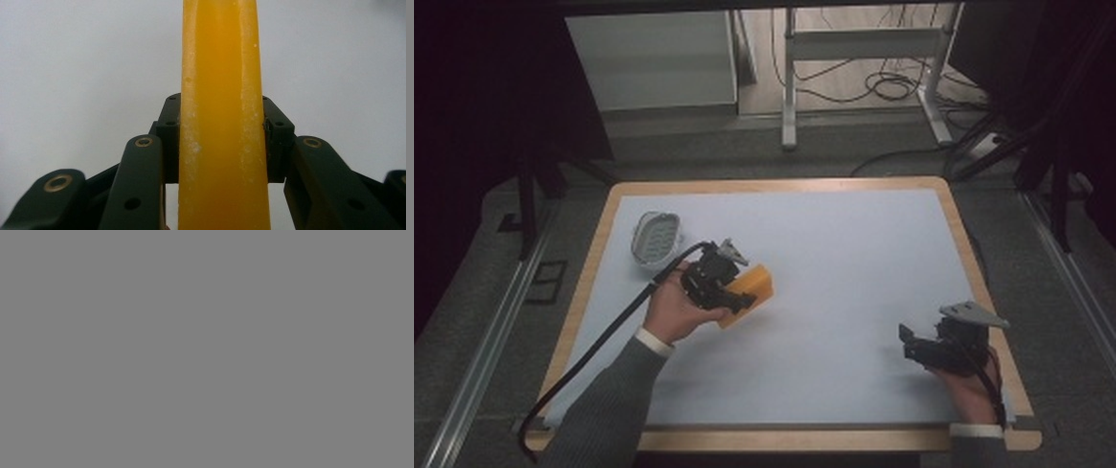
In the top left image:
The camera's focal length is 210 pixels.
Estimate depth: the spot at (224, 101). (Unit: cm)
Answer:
Maybe 8 centimeters.
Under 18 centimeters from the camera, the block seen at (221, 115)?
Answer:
yes
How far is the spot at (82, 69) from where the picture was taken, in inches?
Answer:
Around 8 inches.
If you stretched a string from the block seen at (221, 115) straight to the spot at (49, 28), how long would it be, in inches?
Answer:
Close to 9 inches.
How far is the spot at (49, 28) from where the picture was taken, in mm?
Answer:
215 millimeters from the camera.
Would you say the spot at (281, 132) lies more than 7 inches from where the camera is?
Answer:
no
